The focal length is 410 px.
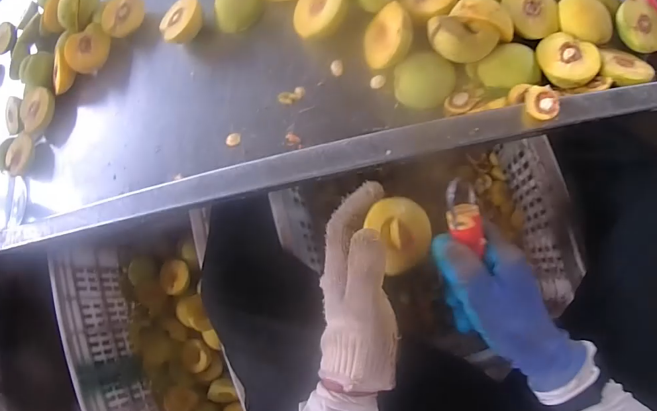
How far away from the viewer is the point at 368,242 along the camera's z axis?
298mm

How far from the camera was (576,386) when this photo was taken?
258mm

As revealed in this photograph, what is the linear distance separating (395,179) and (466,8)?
0.444 metres

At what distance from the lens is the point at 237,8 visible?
42.1 centimetres

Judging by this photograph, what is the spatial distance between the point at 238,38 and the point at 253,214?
0.212 metres

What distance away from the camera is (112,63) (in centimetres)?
48.8

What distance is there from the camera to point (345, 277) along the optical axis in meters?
0.307

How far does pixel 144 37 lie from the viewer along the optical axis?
0.477 m

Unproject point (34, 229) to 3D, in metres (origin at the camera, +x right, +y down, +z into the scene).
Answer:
(-0.371, 0.034, 0.411)

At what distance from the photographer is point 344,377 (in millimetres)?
303

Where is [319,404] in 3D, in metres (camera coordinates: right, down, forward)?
(-0.012, 0.165, 0.310)

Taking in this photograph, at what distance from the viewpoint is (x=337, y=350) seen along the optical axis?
30.9 centimetres

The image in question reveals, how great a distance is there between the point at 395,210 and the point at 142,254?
63.5 cm

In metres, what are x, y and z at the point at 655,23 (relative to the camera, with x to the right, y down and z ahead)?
(0.347, -0.197, 0.300)

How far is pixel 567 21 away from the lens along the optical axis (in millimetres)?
327

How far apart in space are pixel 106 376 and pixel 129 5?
0.635 metres
